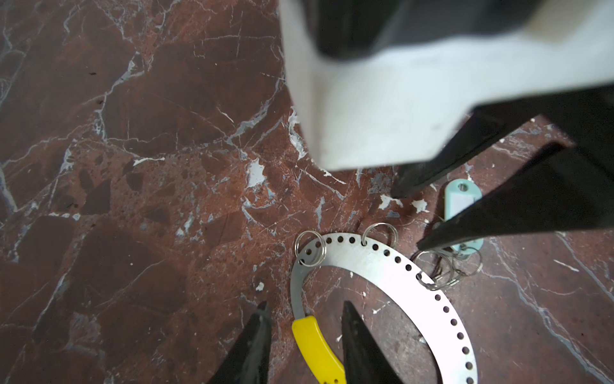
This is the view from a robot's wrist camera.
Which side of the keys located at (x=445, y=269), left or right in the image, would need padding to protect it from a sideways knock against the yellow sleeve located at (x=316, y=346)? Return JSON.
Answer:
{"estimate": "left"}
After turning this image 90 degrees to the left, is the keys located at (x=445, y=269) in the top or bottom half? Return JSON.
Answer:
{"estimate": "top"}
